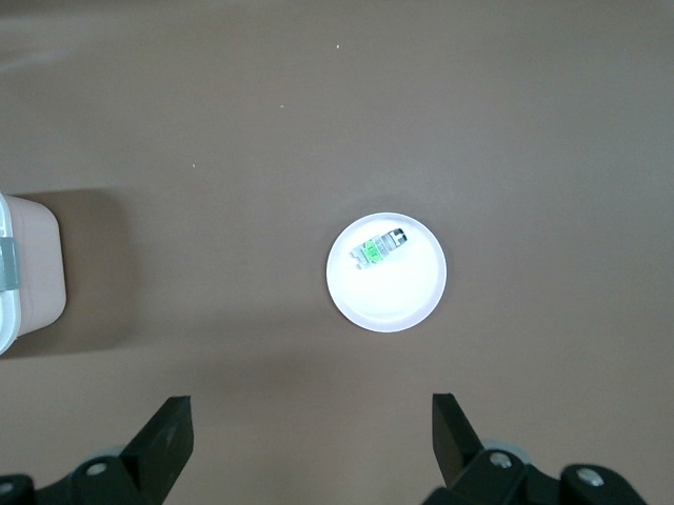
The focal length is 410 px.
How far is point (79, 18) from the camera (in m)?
0.63
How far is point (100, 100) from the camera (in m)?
0.64
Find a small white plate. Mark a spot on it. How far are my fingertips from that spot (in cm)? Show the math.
Where the fingertips would meet: at (312, 402), depth ≈ 16.4 cm
Small white plate: at (387, 297), depth ≈ 64.0 cm
Forward = object depth − fingertip depth = 64.0 − 16.4 = 47.6 cm
Right of the fingertips ≈ 8.5 cm
Down from the fingertips ≈ 0.8 cm
Straight-line distance = √(forward² + right² + down²) = √(47.6² + 8.5² + 0.8²) = 48.4 cm
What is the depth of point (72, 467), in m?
0.65
